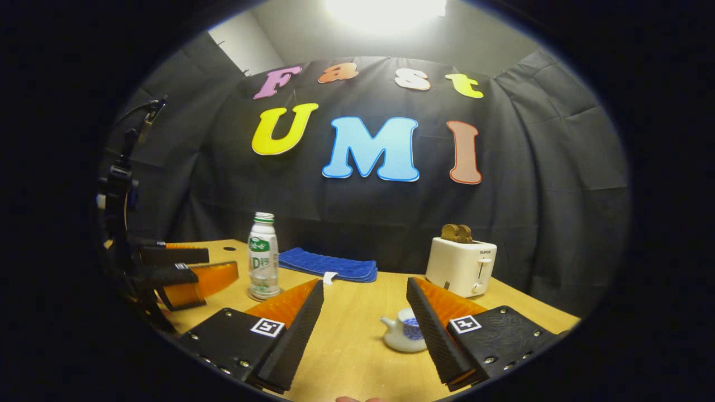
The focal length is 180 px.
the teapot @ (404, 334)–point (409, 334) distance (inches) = 0.3
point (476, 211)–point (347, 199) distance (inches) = 19.3
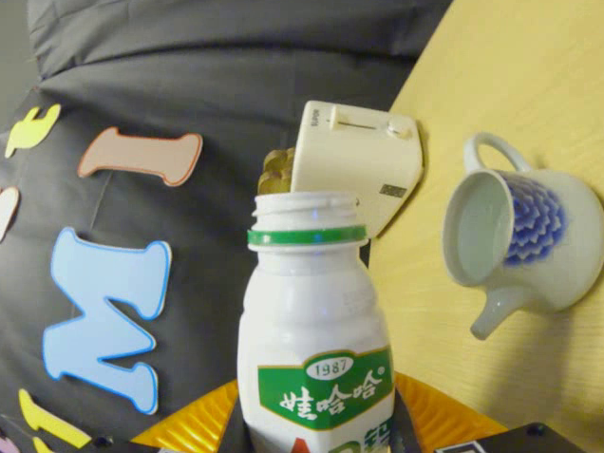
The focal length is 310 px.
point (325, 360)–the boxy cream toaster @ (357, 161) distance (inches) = 11.2
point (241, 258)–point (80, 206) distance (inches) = 15.0
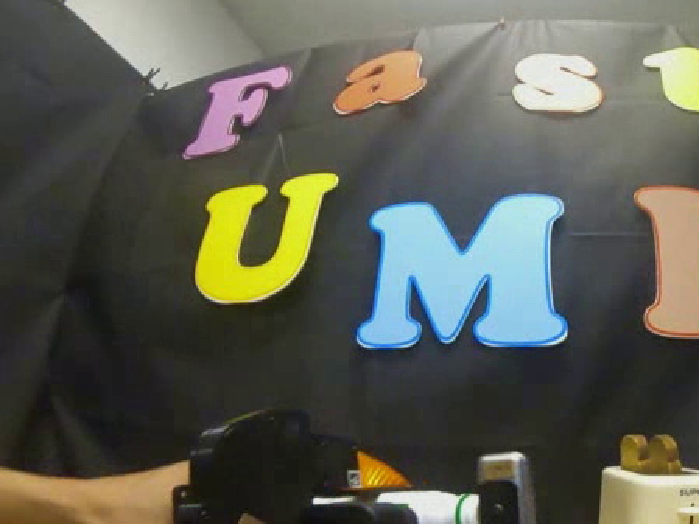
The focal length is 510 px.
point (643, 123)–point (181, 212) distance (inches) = 39.3
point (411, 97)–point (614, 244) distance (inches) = 23.4
